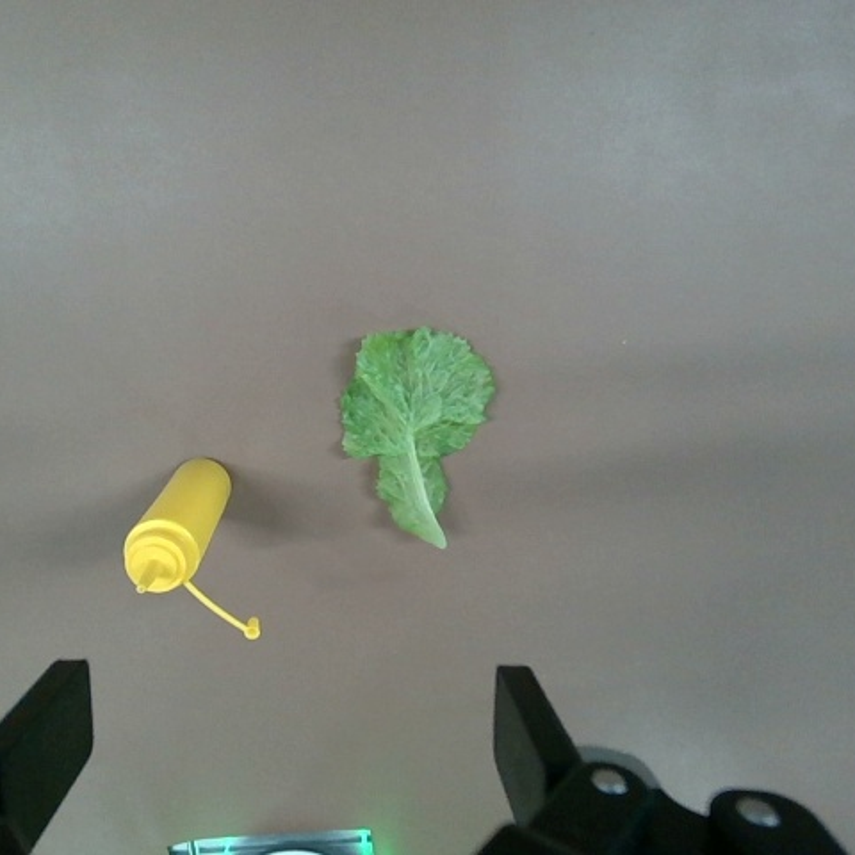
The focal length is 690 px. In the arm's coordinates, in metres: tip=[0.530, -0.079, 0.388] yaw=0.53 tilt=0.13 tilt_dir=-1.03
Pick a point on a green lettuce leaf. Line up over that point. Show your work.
Green lettuce leaf: at (417, 396)
Going straight down, the gripper lands at: (324, 385)
Offset right in the picture ≈ 0.071 m
Offset up in the picture ≈ -0.006 m
Picture right, in the arm's axes = (cos(yaw), sin(yaw)) = (cos(0.53), sin(0.53)) = (0.863, 0.506)
Picture up, in the arm's axes = (-sin(yaw), cos(yaw)) = (-0.506, 0.863)
Move = offset right × picture right + offset up × picture up = 0.071 × (0.863, 0.506) + (-0.006) × (-0.506, 0.863) = (0.064, 0.031) m
Goal = tip + move = (0.530, -0.079) + (0.064, 0.031) = (0.594, -0.048) m
Distance to move = √(0.064² + 0.031²) = 0.071 m
Lined up already (within 0.02 m)? 0.071 ≥ 0.02, so no
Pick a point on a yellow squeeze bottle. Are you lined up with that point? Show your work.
Yellow squeeze bottle: at (164, 551)
Going straight down, the gripper lands at: (324, 385)
Offset right in the picture ≈ -0.095 m
Offset up in the picture ≈ -0.074 m
Picture right, in the arm's axes = (cos(yaw), sin(yaw)) = (cos(0.53), sin(0.53)) = (0.863, 0.506)
Picture up, in the arm's axes = (-sin(yaw), cos(yaw)) = (-0.506, 0.863)
Move = offset right × picture right + offset up × picture up = -0.095 × (0.863, 0.506) + (-0.074) × (-0.506, 0.863) = (-0.045, -0.112) m
Goal = tip + move = (0.530, -0.079) + (-0.045, -0.112) = (0.485, -0.191) m
Distance to move = √((-0.045)² + (-0.112)²) = 0.121 m
Lined up (within 0.02 m)? 0.121 ≥ 0.02, so no
